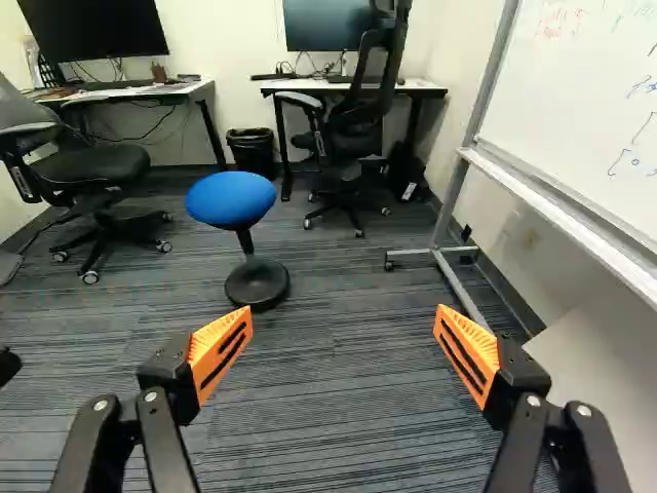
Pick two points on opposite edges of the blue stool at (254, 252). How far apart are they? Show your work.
Actual size ≈ 60.9 cm
Endpoints: (218, 172), (278, 302)
Apparent size = √((278 − 218)² + (302 − 172)²) = 143 px
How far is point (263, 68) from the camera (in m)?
1.830
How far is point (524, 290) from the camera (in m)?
1.113
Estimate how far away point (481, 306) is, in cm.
121.2
